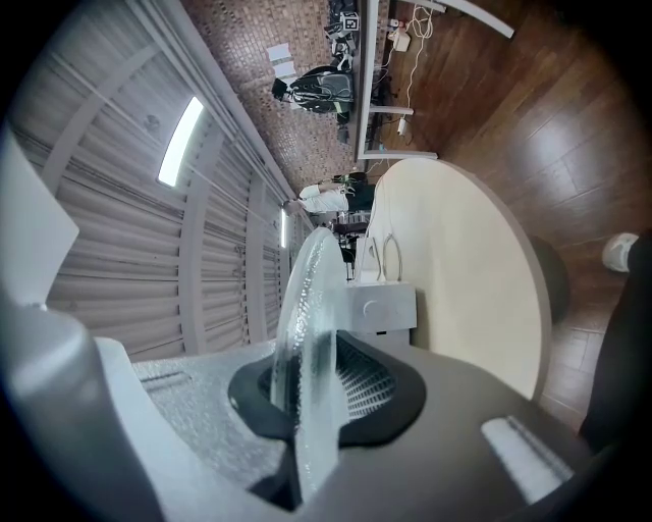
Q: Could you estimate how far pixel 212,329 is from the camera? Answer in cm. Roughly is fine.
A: 187
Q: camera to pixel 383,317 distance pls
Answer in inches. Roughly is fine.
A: 10
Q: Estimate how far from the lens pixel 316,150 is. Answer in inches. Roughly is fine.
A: 116
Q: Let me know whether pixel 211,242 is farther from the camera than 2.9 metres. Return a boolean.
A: false
